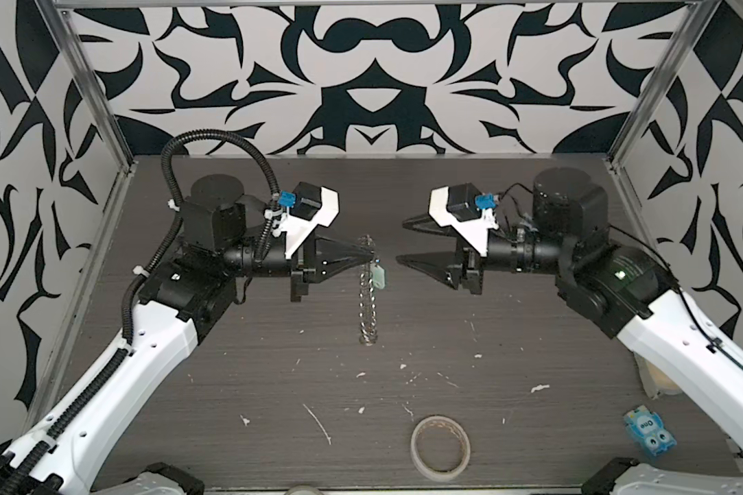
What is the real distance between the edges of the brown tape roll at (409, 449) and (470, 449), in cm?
10.0
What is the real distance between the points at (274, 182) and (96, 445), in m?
0.291
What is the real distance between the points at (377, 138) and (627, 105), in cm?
56.4
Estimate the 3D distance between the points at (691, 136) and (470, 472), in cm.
76.6
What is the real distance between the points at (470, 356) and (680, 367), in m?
0.481
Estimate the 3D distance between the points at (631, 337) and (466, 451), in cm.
40.9
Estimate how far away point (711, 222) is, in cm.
96.3
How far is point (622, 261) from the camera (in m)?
0.517
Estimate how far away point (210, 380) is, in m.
0.900
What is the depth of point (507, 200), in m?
0.565
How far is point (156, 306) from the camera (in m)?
0.526
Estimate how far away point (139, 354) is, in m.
0.485
